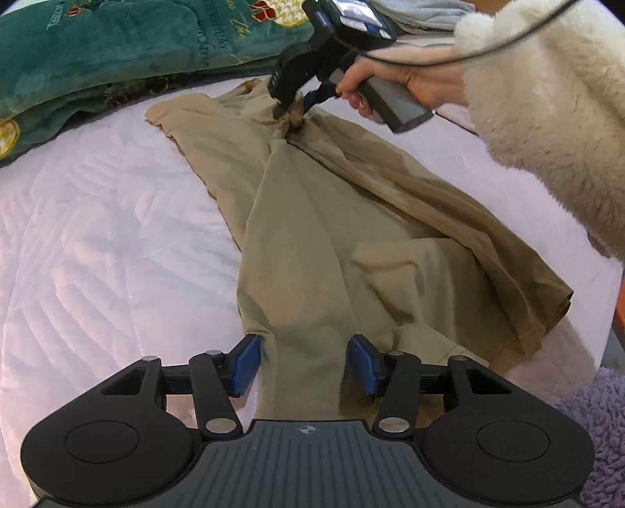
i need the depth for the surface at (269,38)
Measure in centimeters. 53.6 centimeters
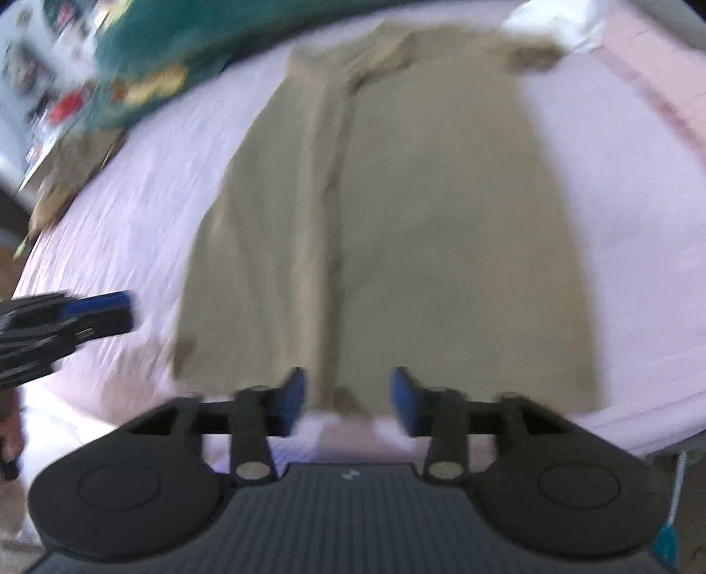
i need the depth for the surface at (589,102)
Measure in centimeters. 23.6 centimeters
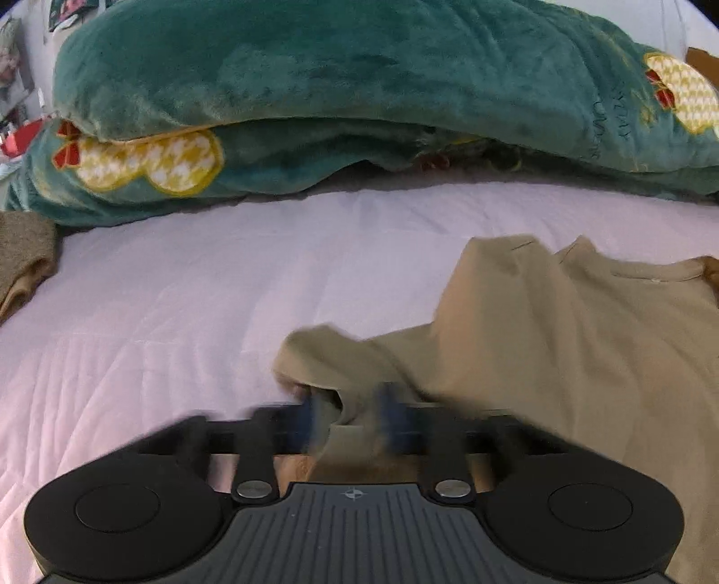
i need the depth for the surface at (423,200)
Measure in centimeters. 32.2 centimeters
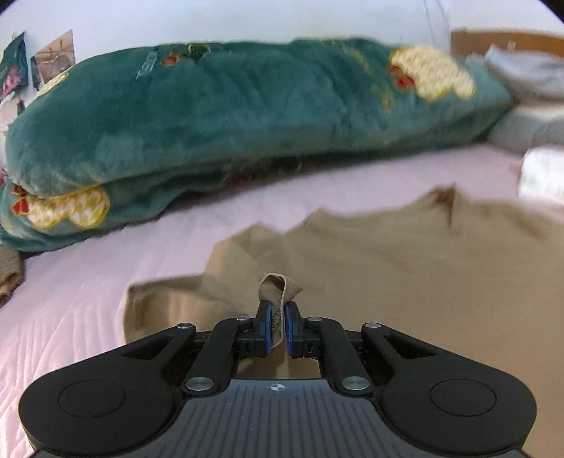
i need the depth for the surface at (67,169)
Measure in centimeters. 29.3 centimeters
